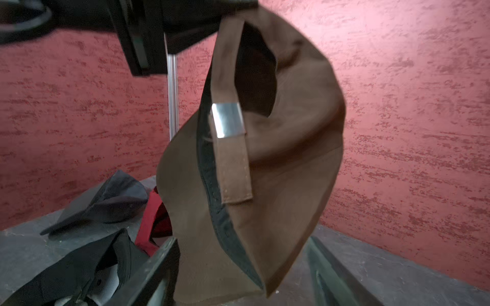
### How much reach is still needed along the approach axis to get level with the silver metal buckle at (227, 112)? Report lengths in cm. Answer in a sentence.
In the pointing direction, the distance still to close between the jaws and the silver metal buckle at (227, 112) is 5.2 cm.

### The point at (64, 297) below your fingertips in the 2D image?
Yes.

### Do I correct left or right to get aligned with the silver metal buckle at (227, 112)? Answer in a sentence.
To line up with the silver metal buckle at (227, 112), the gripper must shift left.

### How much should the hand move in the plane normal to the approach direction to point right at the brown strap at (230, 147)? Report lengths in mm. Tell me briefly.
Shift 13 mm to the left and 40 mm up.

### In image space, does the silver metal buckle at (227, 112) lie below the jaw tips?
No.

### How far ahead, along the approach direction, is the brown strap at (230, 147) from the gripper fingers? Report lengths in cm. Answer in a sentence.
Measured along the approach axis, the fingertips are short of the brown strap at (230, 147) by 3.8 cm.

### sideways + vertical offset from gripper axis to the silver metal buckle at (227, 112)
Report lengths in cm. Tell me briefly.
Shift 1.5 cm to the left and 5.7 cm up.

